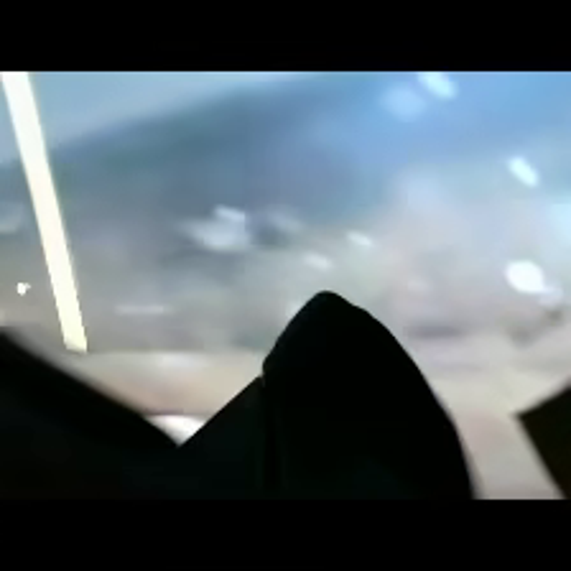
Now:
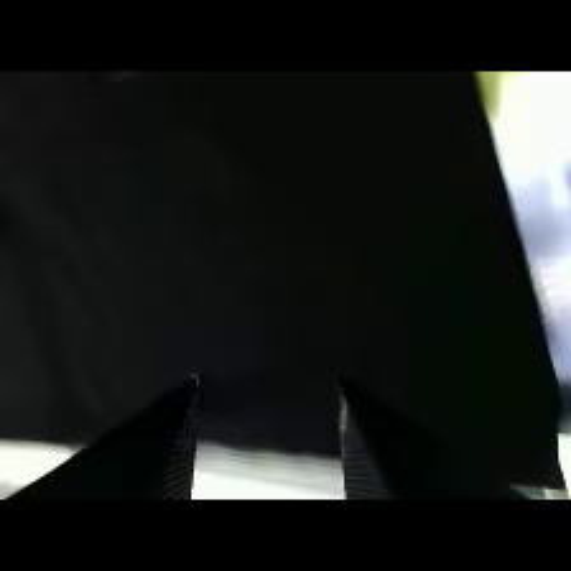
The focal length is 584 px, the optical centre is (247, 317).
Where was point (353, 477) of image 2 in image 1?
on the gripper
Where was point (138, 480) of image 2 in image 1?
on the gripper
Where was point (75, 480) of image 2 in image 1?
on the gripper
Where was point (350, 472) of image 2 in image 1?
on the gripper
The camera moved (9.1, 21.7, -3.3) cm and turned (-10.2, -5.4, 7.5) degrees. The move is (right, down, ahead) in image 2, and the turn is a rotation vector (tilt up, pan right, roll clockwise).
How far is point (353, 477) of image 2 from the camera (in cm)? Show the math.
Match in image 1: it moves with the camera, so can't triangulate
Depth ~ 14.7 cm
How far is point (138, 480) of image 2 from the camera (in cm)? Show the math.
Match in image 1: it moves with the camera, so can't triangulate
Depth ~ 11.2 cm
